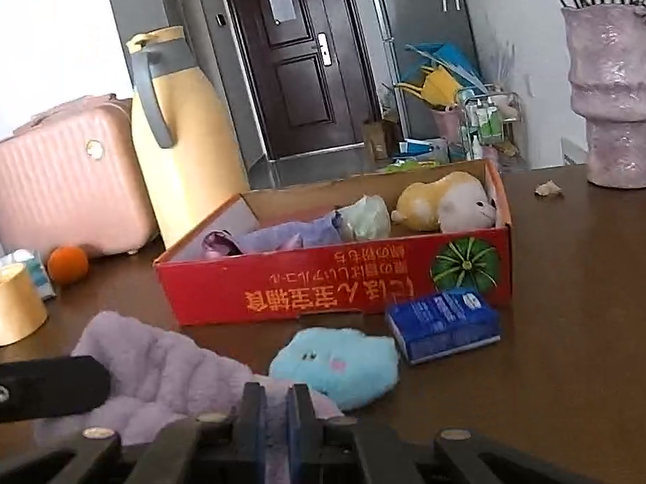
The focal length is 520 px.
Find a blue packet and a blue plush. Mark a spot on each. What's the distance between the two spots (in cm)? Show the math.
Blue packet: at (445, 325), depth ≈ 36.1 cm
Blue plush: at (336, 360), depth ≈ 33.2 cm
Gap in the image plane ≈ 8.5 cm
Depth gap = 36.1 − 33.2 = 2.9 cm
Distance = √(gap in the image plane² + depth gap²) = √(8.5² + 2.9²) = 9.0 cm
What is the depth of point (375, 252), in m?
0.42
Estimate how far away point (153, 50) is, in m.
0.61
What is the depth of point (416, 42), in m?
2.83
